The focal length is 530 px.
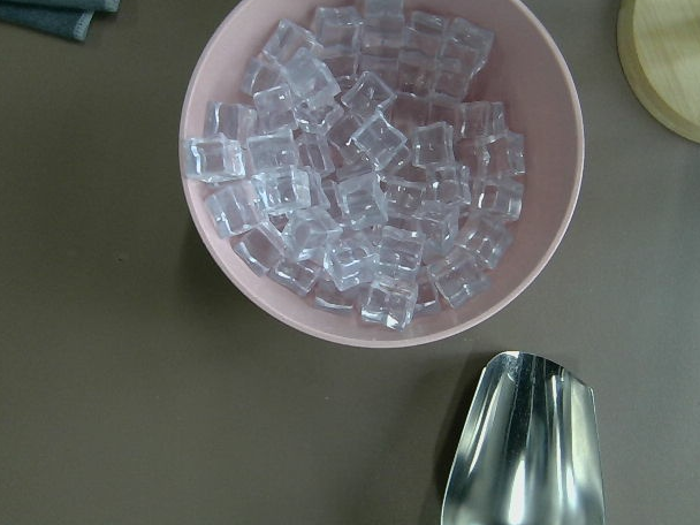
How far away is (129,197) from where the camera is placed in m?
0.359

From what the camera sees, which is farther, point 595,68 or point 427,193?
point 595,68

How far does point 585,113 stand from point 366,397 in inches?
9.54

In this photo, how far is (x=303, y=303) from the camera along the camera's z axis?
0.288 metres

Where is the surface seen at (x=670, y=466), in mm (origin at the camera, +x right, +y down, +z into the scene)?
(213, 136, 356)

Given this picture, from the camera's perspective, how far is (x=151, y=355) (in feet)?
1.169

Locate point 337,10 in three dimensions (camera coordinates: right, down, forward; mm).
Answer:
(-7, -141, 297)

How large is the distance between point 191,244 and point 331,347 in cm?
11.7

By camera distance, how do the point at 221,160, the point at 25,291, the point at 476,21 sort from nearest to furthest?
the point at 221,160 < the point at 476,21 < the point at 25,291

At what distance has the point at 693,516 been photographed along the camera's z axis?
0.355 metres

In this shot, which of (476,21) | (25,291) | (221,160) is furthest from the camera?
(25,291)

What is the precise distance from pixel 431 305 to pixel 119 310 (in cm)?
21.2

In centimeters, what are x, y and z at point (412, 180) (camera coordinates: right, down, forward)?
(3.7, -4.8, 31.3)

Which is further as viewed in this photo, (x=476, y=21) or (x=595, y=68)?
(x=595, y=68)

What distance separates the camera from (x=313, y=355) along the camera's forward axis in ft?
1.172

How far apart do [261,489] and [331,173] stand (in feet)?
0.701

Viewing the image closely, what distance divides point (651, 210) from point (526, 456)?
0.184 m

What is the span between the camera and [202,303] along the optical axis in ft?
1.173

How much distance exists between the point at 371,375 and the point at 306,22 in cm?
22.3

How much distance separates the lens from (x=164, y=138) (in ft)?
1.182

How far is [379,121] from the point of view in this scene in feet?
1.003

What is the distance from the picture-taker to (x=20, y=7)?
35.6cm

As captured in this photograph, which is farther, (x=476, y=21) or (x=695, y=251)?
(x=695, y=251)
